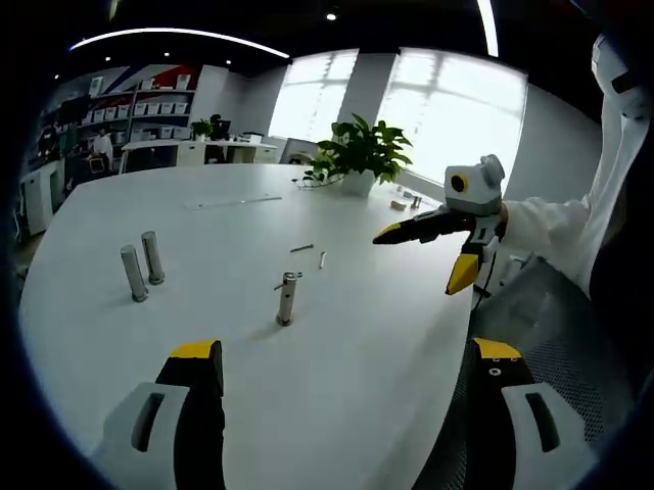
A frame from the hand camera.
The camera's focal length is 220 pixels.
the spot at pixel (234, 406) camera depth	12.3cm
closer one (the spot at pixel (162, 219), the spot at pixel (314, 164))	the spot at pixel (162, 219)
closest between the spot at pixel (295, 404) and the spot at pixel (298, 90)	the spot at pixel (295, 404)
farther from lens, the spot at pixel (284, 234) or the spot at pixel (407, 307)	the spot at pixel (284, 234)
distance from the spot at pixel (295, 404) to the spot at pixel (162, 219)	41.9cm
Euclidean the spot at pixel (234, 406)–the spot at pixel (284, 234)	33.4cm
